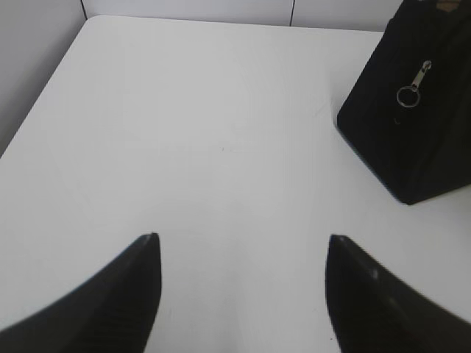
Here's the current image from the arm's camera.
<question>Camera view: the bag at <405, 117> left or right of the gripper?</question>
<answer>Right</answer>
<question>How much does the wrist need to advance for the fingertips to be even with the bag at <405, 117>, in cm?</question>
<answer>29.7 centimetres</answer>
